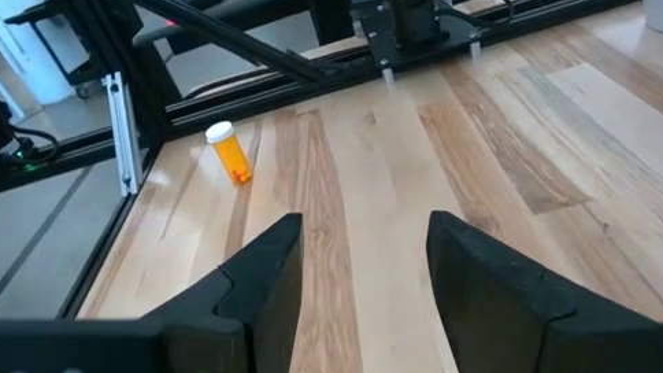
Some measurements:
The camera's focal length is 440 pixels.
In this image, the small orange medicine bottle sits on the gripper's left.
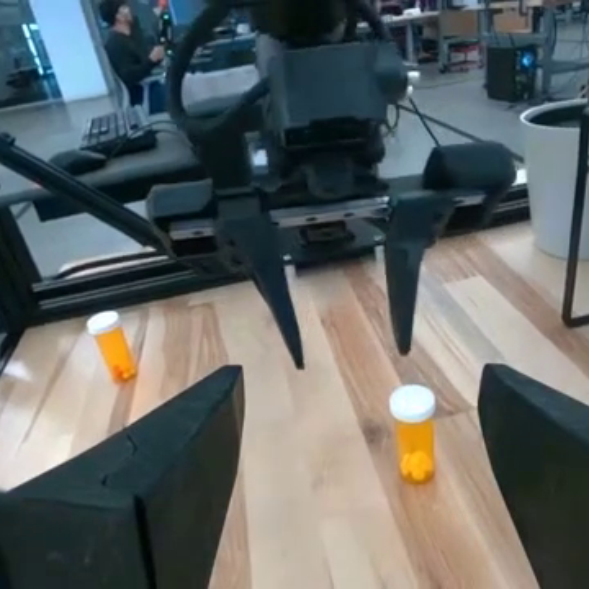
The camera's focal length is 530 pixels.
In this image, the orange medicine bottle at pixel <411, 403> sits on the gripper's right.
